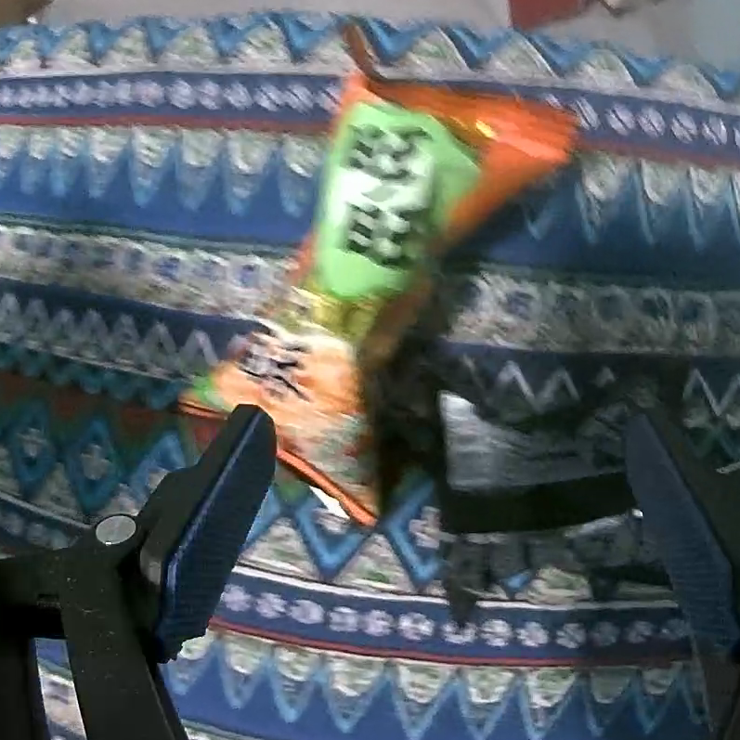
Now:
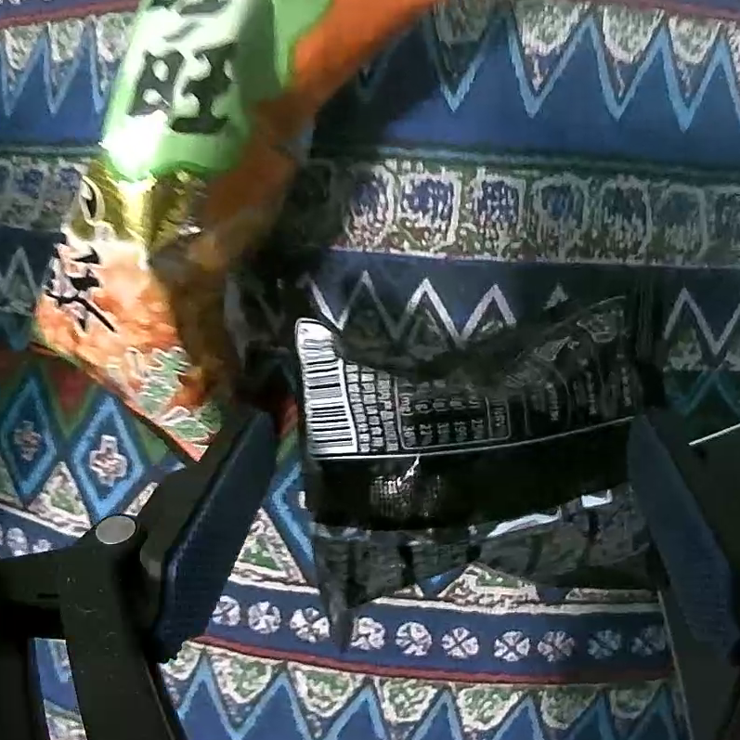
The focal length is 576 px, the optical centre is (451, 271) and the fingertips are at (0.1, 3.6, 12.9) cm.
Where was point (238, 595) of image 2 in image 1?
[356, 606]
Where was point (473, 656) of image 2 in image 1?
[541, 645]
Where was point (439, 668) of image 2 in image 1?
[515, 656]
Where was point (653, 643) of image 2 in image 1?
[676, 631]
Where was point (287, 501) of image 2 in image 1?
[403, 528]
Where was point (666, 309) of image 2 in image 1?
[683, 383]
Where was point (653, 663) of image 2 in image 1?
[676, 647]
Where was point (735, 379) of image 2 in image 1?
[732, 433]
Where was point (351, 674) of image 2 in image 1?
[446, 665]
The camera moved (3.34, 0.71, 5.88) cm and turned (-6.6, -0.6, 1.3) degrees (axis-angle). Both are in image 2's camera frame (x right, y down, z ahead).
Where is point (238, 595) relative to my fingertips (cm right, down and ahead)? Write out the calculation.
Same point in image 1: (356, 606)
Lens distortion: too large to triangulate
Estimated depth ≈ 14.7 cm
Right of the camera ≈ -6.5 cm
Down from the camera ≈ 9.9 cm
Offset = (right, down, depth) - fingertips = (-6.5, 9.9, 14.7) - (0.1, 3.6, 12.9) = (-6.6, 6.3, 1.8) cm
Between the fingers? no
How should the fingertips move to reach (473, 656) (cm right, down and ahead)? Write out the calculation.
Same point in image 1: (541, 645)
Lens distortion: too large to triangulate
Estimated depth ≈ 14.3 cm
Right of the camera ≈ 0.6 cm
Down from the camera ≈ 11.5 cm
Offset = (right, down, depth) - fingertips = (0.6, 11.5, 14.3) - (0.1, 3.6, 12.9) = (0.5, 7.9, 1.4) cm
Between the fingers? no
